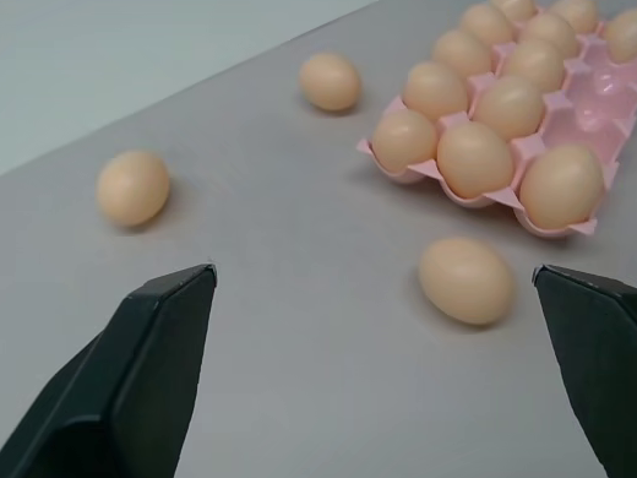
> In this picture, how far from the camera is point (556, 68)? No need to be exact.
31 centimetres.
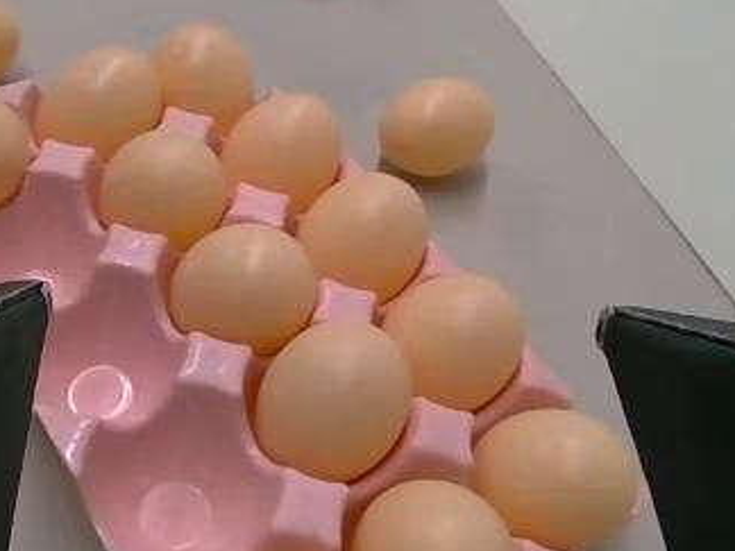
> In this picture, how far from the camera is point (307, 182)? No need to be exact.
29 centimetres.
